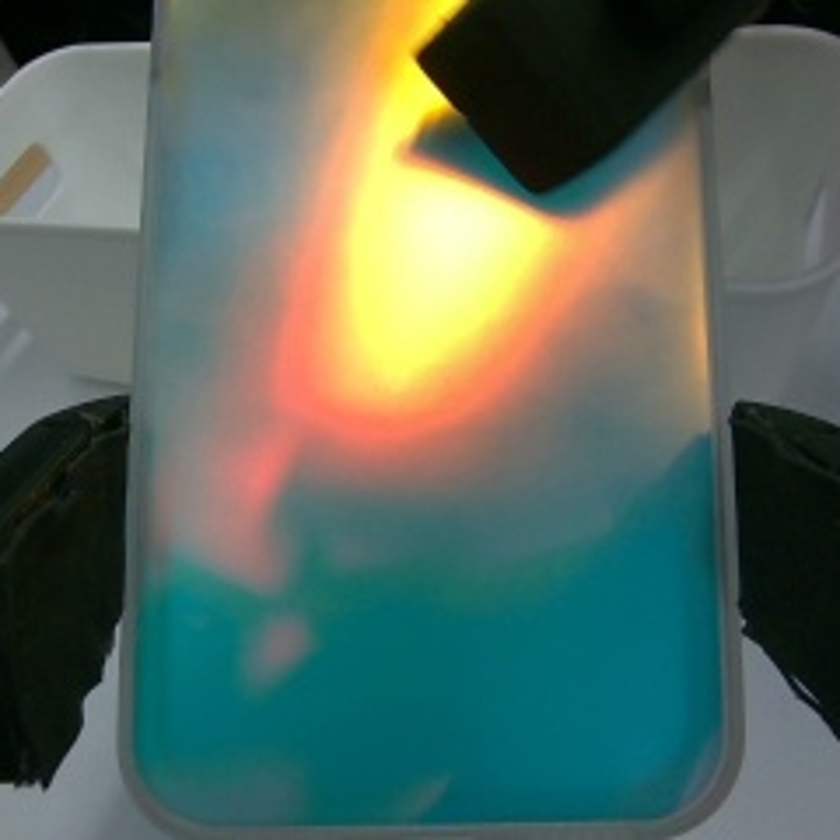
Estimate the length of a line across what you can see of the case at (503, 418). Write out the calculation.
True size ≈ 6.4 cm
Edges: (134, 418), (722, 418)
Apparent size = 722 − 134 = 588 px
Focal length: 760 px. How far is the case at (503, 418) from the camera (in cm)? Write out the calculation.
Distance from the camera = focal length × true size ÷ apparent size = 760 × 6.4 ÷ 588 = 8.3 cm
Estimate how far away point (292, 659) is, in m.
0.077
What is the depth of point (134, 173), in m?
0.318
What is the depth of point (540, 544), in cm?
7.9
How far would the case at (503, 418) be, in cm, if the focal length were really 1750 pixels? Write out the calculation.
Distance from the camera = focal length × true size ÷ apparent size = 1750 × 6.4 ÷ 588 = 19.0 cm
